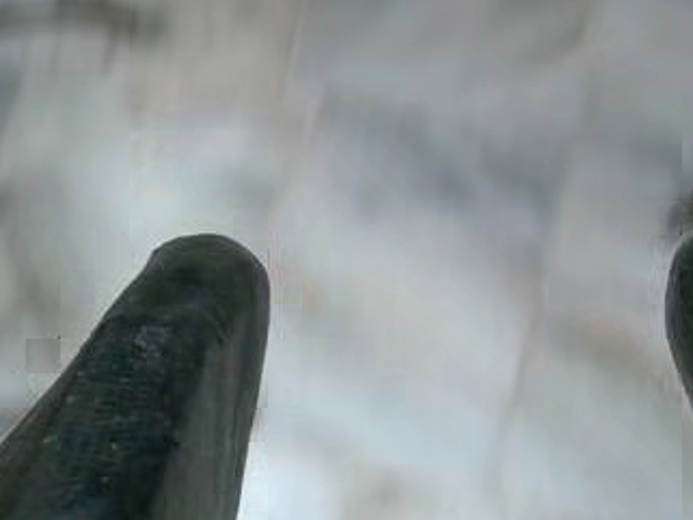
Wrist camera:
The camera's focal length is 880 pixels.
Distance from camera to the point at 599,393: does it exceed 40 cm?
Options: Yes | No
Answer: Yes
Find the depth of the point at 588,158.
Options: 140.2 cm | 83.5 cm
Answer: 83.5 cm
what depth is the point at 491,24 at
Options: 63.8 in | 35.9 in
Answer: 35.9 in
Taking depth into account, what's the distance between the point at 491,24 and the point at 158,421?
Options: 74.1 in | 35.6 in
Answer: 35.6 in
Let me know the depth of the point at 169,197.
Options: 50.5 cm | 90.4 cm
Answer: 90.4 cm
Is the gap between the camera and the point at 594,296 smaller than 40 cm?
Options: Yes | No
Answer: No
